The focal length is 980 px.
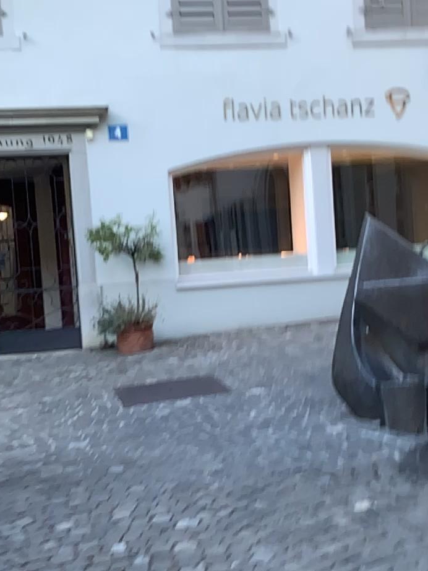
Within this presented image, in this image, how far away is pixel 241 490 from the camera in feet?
15.2

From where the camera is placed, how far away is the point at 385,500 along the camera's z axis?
4.24 meters

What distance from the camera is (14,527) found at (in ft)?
14.9

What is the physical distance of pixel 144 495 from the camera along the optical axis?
15.7ft
